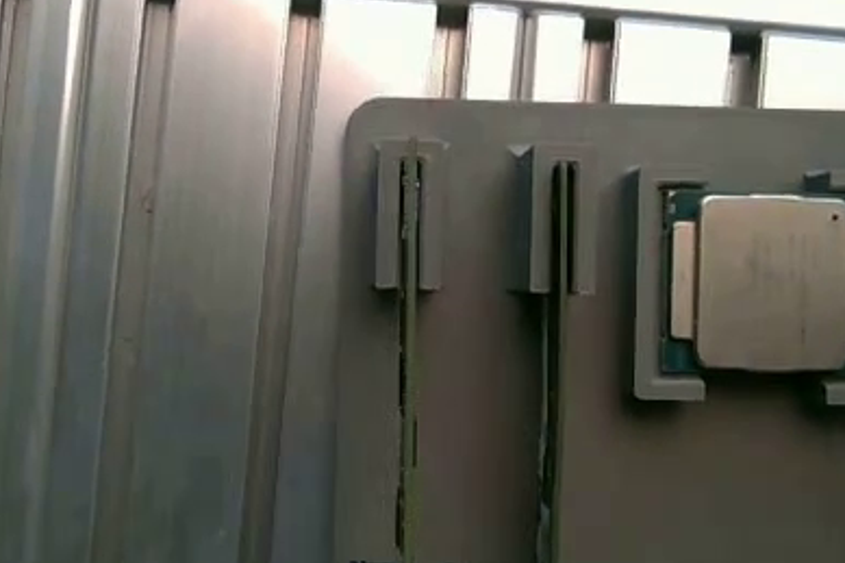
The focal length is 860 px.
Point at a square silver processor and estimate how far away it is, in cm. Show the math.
Position in the image: (774, 257)
Edges: (774, 196), (774, 370)
Size in pixels = 370 - 196 = 174 px
Physical size ≈ 4.3 cm
Depth = focal length × physical size / size in pixels = 860 × 4.3 / 174 = 21.3 cm
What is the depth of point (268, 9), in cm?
23.3
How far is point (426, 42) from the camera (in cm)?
23.2
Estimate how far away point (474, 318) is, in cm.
22.4
